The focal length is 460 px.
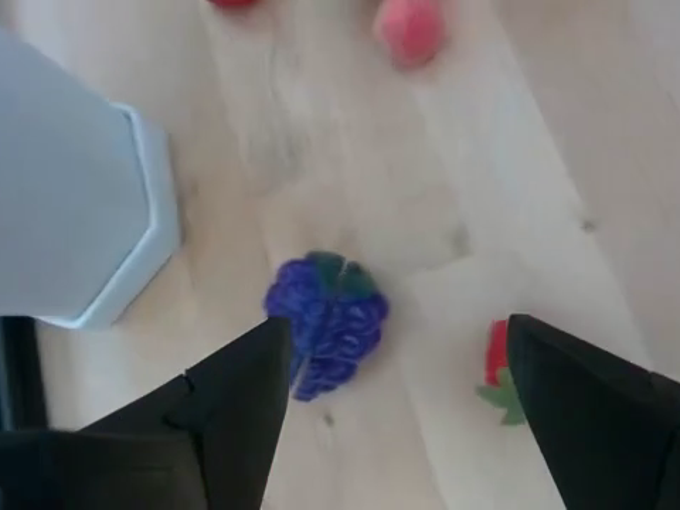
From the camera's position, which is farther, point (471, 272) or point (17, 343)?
point (17, 343)

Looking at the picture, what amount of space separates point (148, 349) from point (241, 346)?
0.187m

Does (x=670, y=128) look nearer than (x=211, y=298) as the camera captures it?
Yes

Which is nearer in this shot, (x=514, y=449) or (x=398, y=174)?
(x=514, y=449)

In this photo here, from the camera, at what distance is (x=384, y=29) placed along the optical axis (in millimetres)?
202

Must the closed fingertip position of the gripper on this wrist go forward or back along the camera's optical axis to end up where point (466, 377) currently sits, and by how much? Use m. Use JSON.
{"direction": "forward", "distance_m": 0.079}

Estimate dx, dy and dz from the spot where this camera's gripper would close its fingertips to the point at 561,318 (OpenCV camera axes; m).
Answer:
(0.073, 0.005, 0.069)

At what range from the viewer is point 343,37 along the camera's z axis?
0.232 metres

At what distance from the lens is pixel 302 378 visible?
0.177 m

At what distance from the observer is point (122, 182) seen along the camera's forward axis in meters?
0.218

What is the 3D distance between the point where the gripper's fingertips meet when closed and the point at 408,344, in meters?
0.093

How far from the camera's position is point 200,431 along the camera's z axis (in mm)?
60

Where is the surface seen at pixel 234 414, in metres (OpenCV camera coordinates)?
(-0.016, 0.024, 0.071)

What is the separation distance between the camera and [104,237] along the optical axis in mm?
216

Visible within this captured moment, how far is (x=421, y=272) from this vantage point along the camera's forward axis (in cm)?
20.1

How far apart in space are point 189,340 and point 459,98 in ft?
0.587

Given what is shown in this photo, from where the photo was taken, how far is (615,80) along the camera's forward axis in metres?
0.182

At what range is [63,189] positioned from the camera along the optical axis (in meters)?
0.188

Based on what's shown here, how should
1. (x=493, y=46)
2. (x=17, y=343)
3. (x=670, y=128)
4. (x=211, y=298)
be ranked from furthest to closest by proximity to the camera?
(x=17, y=343), (x=211, y=298), (x=493, y=46), (x=670, y=128)

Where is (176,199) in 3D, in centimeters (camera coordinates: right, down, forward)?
(-8.8, -3.0, 25.2)

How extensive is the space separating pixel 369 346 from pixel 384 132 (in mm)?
101

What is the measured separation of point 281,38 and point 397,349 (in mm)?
173

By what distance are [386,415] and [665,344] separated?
0.113m

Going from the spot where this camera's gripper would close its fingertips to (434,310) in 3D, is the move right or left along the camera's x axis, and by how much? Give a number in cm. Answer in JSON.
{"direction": "right", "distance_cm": 2.5}

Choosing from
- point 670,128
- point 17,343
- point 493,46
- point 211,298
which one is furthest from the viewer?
point 17,343

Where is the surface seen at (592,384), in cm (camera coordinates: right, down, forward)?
(4.0, 2.1, 7.1)

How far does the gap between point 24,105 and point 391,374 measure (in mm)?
178
